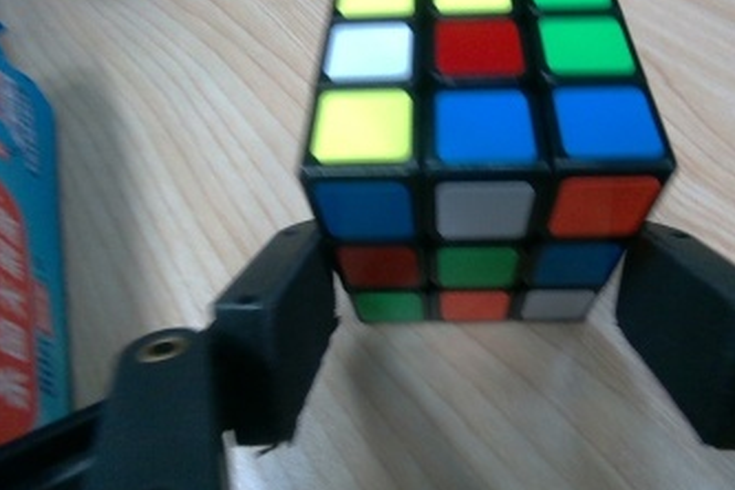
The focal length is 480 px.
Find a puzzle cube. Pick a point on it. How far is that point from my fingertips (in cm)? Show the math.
Where the fingertips would meet: at (467, 259), depth ≈ 11.2 cm
Puzzle cube: at (482, 153), depth ≈ 6.1 cm
Ahead = object depth − fingertip depth = 6.1 − 11.2 = -5.1 cm
Right of the fingertips ≈ -0.2 cm
Down from the fingertips ≈ -1.6 cm
Straight-line distance = √(ahead² + right² + down²) = √((-5.1)² + (-0.2)² + (-1.6)²) = 5.3 cm
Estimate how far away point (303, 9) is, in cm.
18.9
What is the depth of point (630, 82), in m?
0.067
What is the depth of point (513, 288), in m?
0.086
